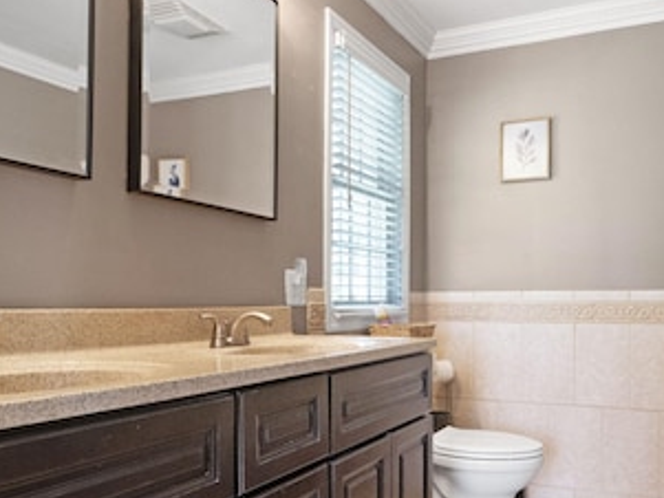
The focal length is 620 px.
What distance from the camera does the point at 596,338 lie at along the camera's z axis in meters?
2.81

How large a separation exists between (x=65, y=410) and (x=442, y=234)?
105 inches

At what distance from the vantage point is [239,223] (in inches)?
82.0

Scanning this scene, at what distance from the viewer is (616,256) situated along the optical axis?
2.83 meters

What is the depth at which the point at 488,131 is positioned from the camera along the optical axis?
3212 millimetres

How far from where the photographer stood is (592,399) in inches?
110

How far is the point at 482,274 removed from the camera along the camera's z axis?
10.4ft

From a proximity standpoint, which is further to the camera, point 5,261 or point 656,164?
point 656,164

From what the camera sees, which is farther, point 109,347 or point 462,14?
point 462,14

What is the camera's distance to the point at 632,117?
2855 mm

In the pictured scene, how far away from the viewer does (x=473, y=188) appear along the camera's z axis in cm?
323

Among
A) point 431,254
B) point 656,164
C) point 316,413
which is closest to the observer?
point 316,413

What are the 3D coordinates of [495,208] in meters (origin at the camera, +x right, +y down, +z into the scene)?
(0.86, -0.21, 3.15)

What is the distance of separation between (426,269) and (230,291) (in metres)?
1.53

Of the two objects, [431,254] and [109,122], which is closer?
[109,122]

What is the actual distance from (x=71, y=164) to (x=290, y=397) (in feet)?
2.48

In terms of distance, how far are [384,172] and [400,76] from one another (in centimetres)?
52

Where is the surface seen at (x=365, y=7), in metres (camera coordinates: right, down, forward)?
(0.17, -1.08, 2.84)

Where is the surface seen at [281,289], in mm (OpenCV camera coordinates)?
(-166, 149, 2268)

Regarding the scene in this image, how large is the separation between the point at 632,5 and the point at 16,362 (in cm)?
292

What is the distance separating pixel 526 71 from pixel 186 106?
1.98m

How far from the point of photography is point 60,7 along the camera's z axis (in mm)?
1515

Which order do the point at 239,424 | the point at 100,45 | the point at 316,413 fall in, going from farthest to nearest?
the point at 100,45 → the point at 316,413 → the point at 239,424
